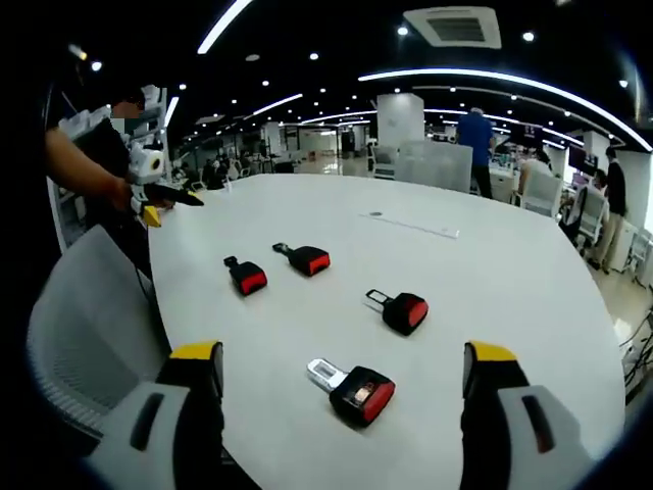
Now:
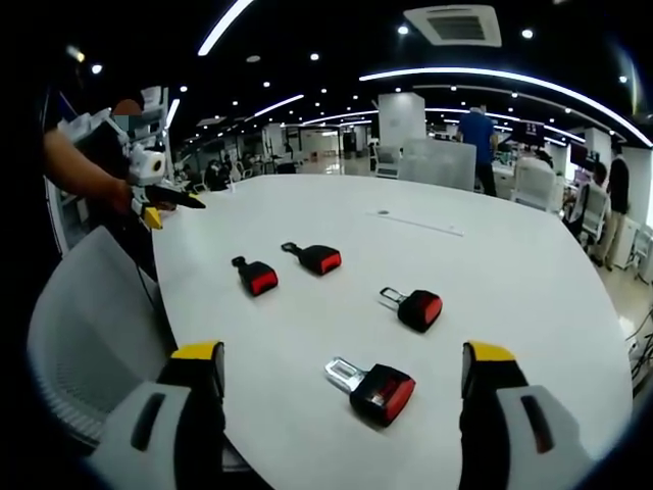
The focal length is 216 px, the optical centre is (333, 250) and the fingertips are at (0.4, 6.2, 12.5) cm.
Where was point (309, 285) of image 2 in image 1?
[298, 286]
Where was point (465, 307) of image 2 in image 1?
[453, 310]
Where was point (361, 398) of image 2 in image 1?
[340, 399]
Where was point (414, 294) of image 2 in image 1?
[400, 297]
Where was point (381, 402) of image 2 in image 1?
[358, 404]
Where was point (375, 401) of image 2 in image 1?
[353, 403]
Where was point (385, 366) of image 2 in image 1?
[364, 369]
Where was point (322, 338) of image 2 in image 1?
[309, 339]
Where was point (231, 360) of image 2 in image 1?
[227, 360]
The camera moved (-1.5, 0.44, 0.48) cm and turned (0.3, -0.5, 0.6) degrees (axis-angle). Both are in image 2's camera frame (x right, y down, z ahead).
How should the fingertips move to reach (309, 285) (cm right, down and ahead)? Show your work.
In image 1: (298, 286)
Lens distortion: small
Corrected for the turn = (298, 286) rotated by (-0.3, 0.5, -0.6) degrees = (300, 287)
Parallax in x = 300 - 309 = -9 px, too small to triangulate
Depth ≈ 33.8 cm
Right of the camera = (x - centre x) * depth / focal length = (309 - 333) * 33.8 / 216 = -3.8 cm
Down from the camera = (y - centre y) * depth / focal length = (285 - 250) * 33.8 / 216 = 5.5 cm
Offset = (right, down, depth) - fingertips = (-3.8, 5.5, 33.8) - (0.4, 6.2, 12.5) = (-4.2, -0.7, 21.3) cm
Would the fingertips close on that exact spot? no
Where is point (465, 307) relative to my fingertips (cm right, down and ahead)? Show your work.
In image 1: (453, 310)
Lens distortion: too large to triangulate
Depth ≈ 26.1 cm
Right of the camera ≈ 18.9 cm
Down from the camera ≈ 8.2 cm
Offset = (right, down, depth) - fingertips = (18.9, 8.2, 26.1) - (0.4, 6.2, 12.5) = (18.5, 2.0, 13.6) cm
Would the fingertips close on that exact spot? no
